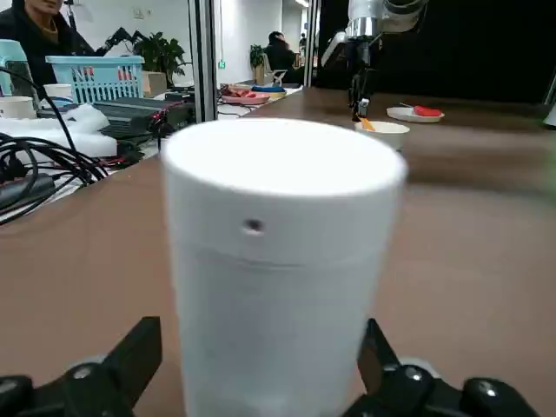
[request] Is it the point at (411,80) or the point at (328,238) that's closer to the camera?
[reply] point at (328,238)
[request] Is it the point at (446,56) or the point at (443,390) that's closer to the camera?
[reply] point at (443,390)
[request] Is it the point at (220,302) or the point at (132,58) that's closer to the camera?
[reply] point at (220,302)
